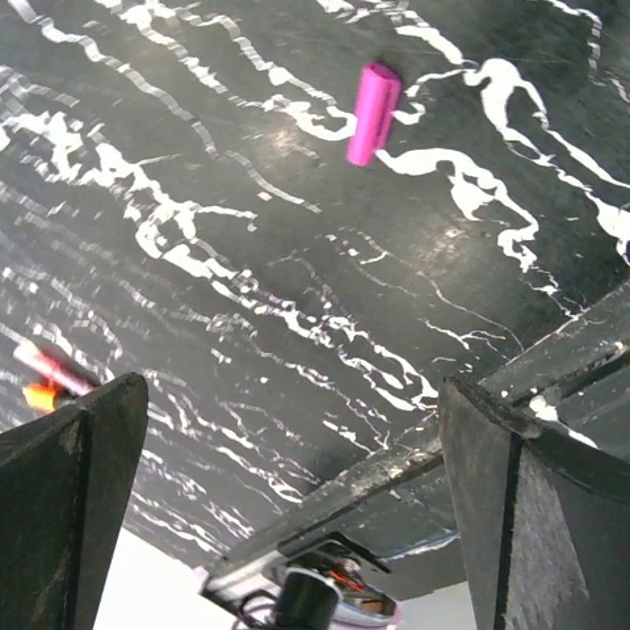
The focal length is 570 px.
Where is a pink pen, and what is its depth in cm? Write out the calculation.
Position in the image: (379, 84)
Opposite edges: (364, 166), (384, 65)
Size in the image = sqrt((384 - 364)^2 + (166 - 65)^2) = 103 px
Real size ≈ 4.2 cm
Distance = focal length * real size / size in the image = 570 * 4.2 / 103 = 23.2 cm
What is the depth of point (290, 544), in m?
0.596
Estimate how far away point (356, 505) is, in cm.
48.3
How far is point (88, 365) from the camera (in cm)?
49.4
